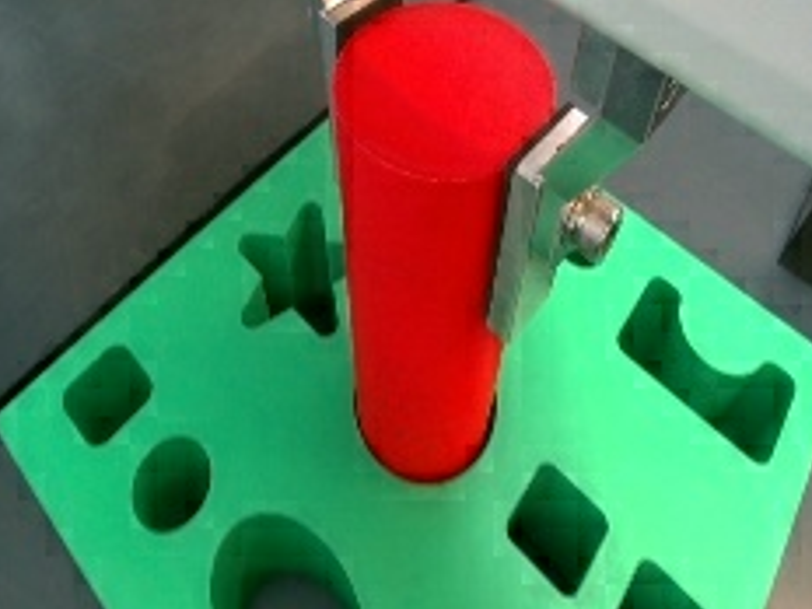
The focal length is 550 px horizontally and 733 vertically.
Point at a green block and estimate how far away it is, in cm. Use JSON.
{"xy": [589, 600], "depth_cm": 17.2}
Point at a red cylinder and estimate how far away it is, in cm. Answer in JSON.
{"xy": [432, 103], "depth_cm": 12.0}
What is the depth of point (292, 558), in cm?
20.7
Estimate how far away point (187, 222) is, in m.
0.308
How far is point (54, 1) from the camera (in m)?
0.260
